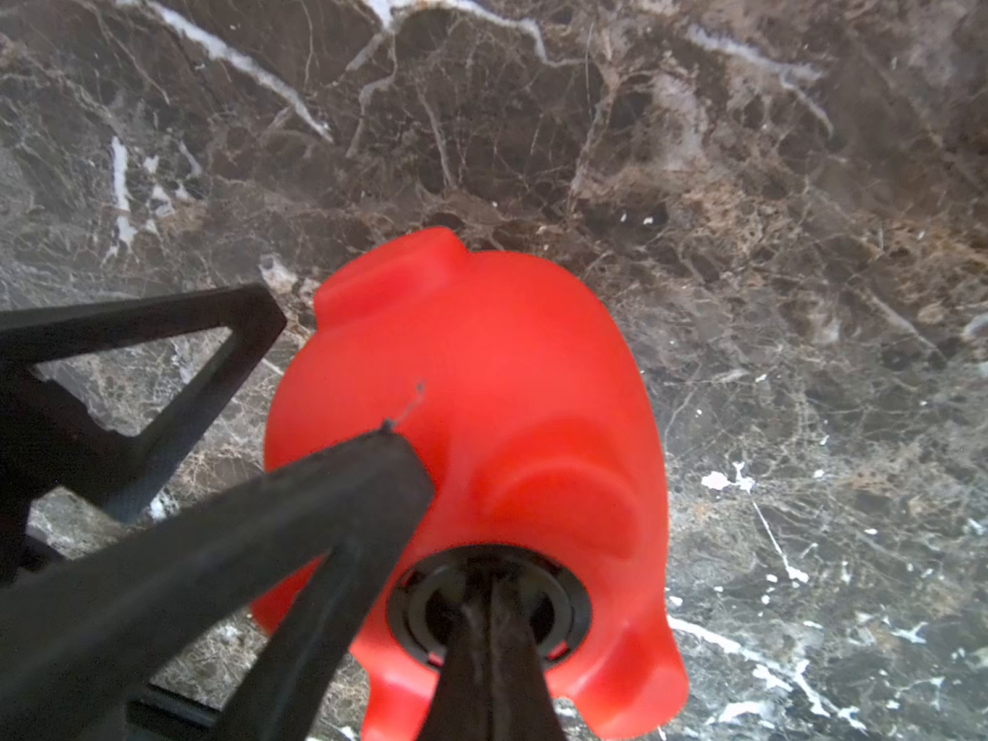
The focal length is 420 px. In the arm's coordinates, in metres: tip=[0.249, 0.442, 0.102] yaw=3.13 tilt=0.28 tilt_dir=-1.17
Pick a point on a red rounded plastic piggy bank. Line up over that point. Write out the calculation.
Red rounded plastic piggy bank: at (478, 348)
Going straight down, the gripper lands at: (516, 448)
Gap right in the picture ≈ -0.003 m
Gap up in the picture ≈ 0.056 m
Picture right, in the arm's axes = (cos(yaw), sin(yaw)) = (cos(3.13), sin(3.13)) = (-1.000, 0.012)
Picture up, in the arm's axes = (-sin(yaw), cos(yaw)) = (-0.012, -1.000)
Move = gap right * picture right + gap up * picture up = -0.003 * (-1.000, 0.012) + 0.056 * (-0.012, -1.000) = (0.002, -0.056) m
New position = tip + move = (0.249, 0.442) + (0.002, -0.056) = (0.251, 0.386) m
Length of the move = sqrt(0.002^2 + (-0.056)^2) = 0.056 m
Lined up before moving (within 0.02 m)? 0.056 >= 0.02, so no
